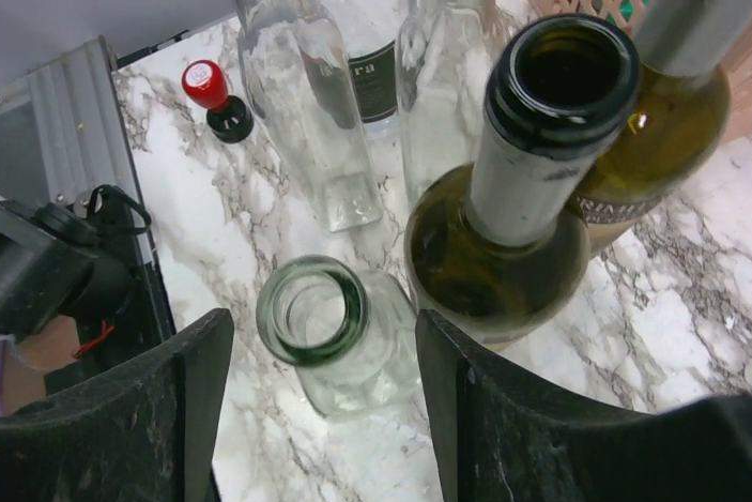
Question: Suppose the robot spins its wrist half a turn around the camera's viewing axis. Would the marble seen at (x=669, y=334) then appear left or right of the bottle seen at (x=495, y=246)? Answer in JSON.
Answer: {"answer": "left"}

Question: If the image were flipped so that left becomes right, which side of the marble seen at (x=669, y=334) would the bottle seen at (x=495, y=246) be on, right or left? Answer in JSON.
Answer: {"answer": "right"}

